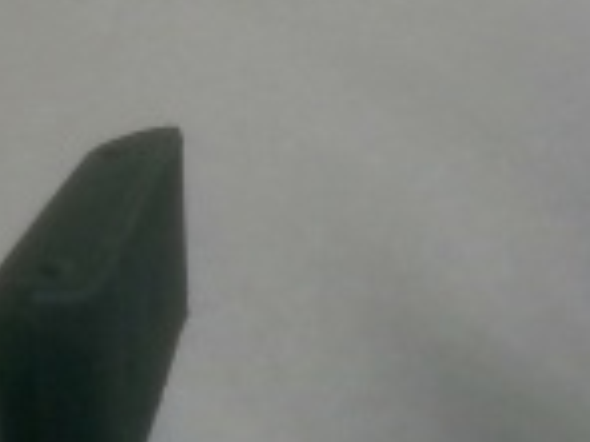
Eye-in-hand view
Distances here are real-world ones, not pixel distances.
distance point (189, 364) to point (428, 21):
9 centimeters.
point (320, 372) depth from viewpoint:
16 centimeters.
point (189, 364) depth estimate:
16 centimeters.
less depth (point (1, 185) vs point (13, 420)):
Point (13, 420).
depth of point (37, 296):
7 centimeters.
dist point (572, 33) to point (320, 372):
9 centimeters.
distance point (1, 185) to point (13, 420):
12 centimeters.
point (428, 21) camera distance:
19 centimeters.
